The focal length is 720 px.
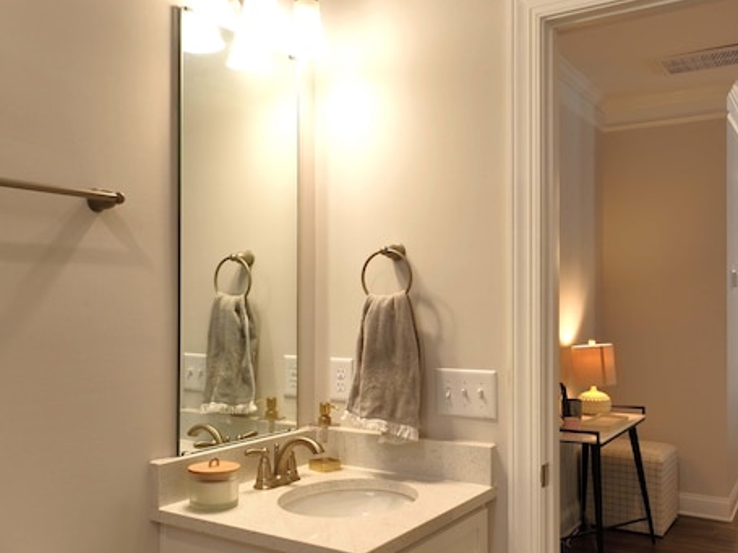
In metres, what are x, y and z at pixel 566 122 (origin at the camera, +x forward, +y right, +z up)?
(4.21, 1.13, 0.88)

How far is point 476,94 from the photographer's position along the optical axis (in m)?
1.92

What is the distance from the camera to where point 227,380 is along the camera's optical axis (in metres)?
1.88

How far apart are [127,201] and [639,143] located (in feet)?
13.1

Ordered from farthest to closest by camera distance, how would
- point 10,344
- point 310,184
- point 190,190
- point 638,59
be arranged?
point 638,59 → point 310,184 → point 190,190 → point 10,344

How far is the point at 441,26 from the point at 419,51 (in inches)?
3.4

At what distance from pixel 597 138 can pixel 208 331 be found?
147 inches

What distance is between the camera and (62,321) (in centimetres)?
147

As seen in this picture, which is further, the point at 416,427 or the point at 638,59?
the point at 638,59

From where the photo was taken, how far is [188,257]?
1773 mm

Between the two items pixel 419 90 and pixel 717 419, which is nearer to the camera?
pixel 419 90

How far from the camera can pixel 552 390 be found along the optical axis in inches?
72.3

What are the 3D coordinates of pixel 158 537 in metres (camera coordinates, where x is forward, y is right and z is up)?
(1.66, -0.50, -0.62)

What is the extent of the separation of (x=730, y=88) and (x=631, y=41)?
112 cm

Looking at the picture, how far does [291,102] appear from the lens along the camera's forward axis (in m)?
2.11

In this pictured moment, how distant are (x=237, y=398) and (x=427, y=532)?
0.64 meters

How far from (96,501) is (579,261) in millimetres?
3521

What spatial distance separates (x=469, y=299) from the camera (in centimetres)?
191

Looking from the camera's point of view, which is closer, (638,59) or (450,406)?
(450,406)

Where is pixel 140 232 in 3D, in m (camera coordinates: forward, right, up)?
(1.66, -0.53, 0.10)

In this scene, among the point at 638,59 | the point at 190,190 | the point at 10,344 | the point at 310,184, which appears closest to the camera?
the point at 10,344

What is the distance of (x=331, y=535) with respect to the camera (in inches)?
57.2

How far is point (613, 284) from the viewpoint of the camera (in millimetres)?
4891
